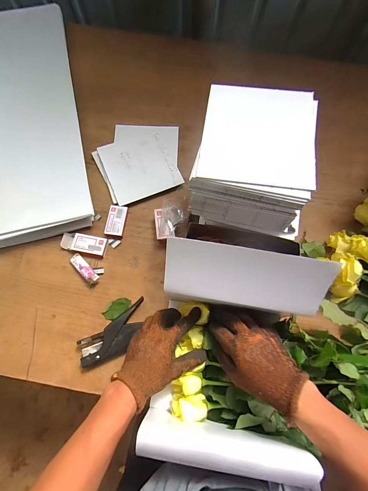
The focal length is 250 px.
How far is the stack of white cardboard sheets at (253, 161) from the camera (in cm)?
40.6
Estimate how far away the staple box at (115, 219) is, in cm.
55.1
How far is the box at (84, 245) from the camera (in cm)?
53.4
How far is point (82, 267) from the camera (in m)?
0.509
